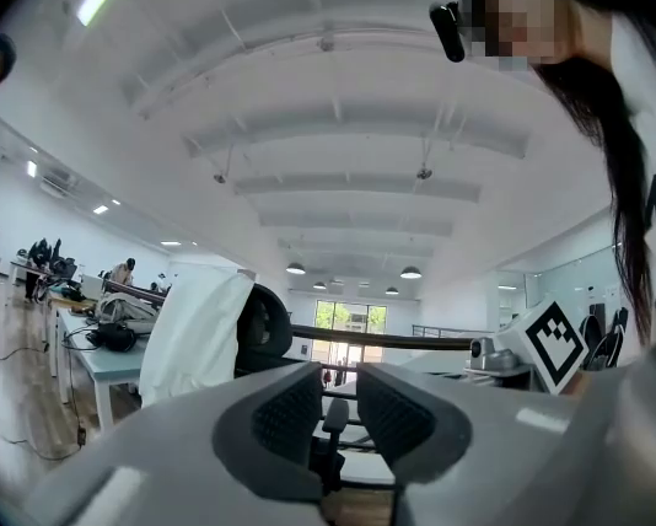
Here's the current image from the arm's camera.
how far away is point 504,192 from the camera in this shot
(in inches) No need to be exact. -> Looks like 97 in.
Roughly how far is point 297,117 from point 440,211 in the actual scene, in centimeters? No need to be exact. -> Straight line: 357 cm.
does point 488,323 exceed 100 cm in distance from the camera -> Yes.
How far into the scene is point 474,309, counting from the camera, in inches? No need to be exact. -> That's 137 in.
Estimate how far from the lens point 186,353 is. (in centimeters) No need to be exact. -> 24 cm.
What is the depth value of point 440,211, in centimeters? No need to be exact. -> The camera is 386 cm from point 440,211.
